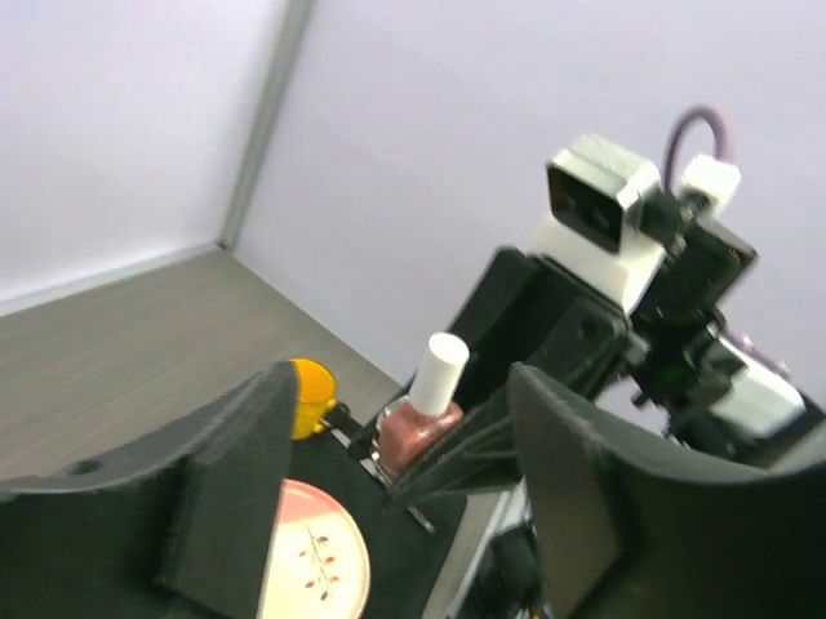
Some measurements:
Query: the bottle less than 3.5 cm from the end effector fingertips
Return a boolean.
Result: False
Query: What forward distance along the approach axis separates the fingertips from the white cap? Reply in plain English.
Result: The forward distance from the fingertips along the tool axis to the white cap is 2.2 cm.
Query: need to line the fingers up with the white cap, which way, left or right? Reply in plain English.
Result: From the hand's current position, the white cap is to the right.
